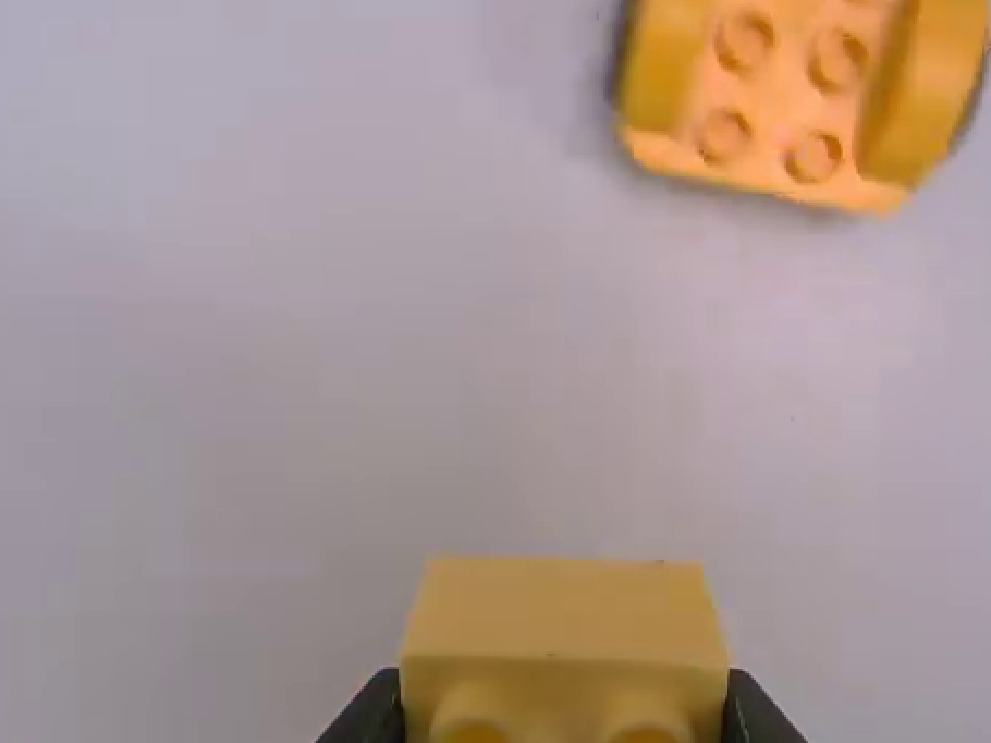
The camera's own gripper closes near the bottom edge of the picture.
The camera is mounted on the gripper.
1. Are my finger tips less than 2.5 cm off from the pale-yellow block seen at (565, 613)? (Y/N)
Y
